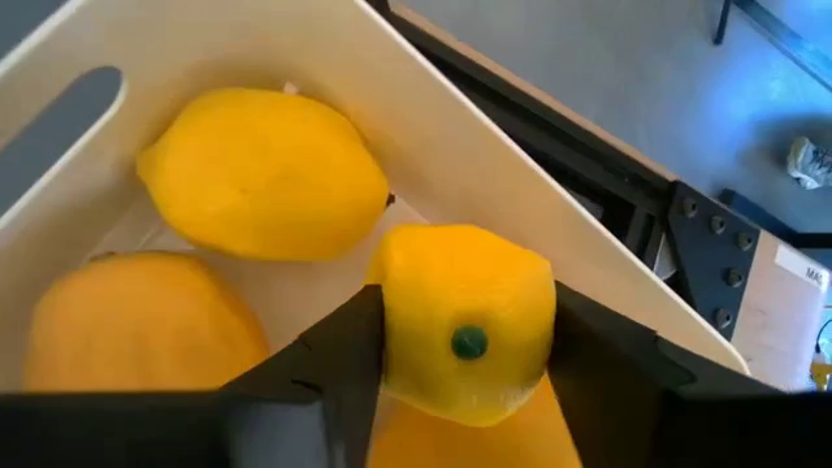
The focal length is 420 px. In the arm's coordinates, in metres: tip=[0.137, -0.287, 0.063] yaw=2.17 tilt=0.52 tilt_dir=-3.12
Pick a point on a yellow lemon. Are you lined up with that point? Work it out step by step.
Yellow lemon: pixel (469, 330)
Where the gripper would land: (456, 305)
Gap right in the image ≈ -0.007 m (measured in the arm's xy plane; from this camera angle, the point appears right of the landing spot)
Gap up in the image ≈ -0.003 m
Image right, in the arm's axes = (cos(yaw), sin(yaw)) = (cos(2.17), sin(2.17)) = (-0.564, 0.826)
Image up, in the arm's axes = (-sin(yaw), cos(yaw)) = (-0.826, -0.564)
Move = gap right · image right + gap up · image up = -0.007 · (-0.564, 0.826) + (-0.003) · (-0.826, -0.564) = (0.006, -0.004) m
New position = tip + move = (0.137, -0.287) + (0.006, -0.004) = (0.143, -0.291) m
Distance to move = √(0.006² + (-0.004)²) = 0.007 m
Lined up (within 0.02 m)? 0.007 < 0.02, so yes
